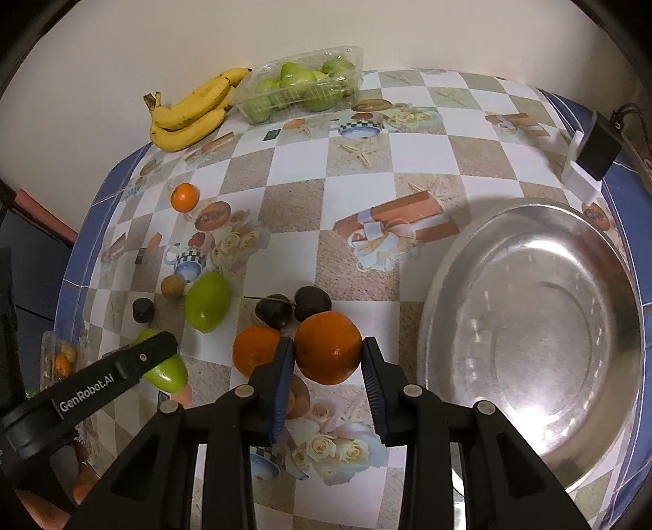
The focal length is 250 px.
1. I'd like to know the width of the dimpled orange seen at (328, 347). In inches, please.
I'd estimate 1.2 inches.
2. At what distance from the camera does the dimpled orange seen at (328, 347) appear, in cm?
That's 10.9 centimetres.
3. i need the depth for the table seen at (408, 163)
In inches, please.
I'd estimate 8.5 inches.
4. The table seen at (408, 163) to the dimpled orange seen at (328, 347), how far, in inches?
About 7.7 inches apart.
